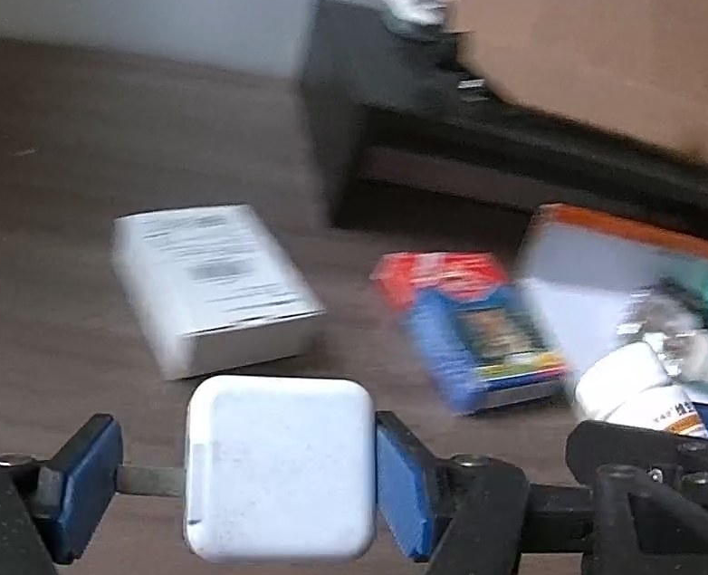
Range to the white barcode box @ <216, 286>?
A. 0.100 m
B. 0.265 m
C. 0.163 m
B. 0.265 m
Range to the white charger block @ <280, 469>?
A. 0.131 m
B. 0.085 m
A. 0.131 m
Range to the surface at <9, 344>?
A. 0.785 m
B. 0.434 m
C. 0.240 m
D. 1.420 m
C. 0.240 m
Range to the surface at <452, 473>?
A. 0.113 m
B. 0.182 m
A. 0.113 m
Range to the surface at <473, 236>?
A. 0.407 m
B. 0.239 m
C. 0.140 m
A. 0.407 m
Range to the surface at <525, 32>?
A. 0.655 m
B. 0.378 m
B. 0.378 m
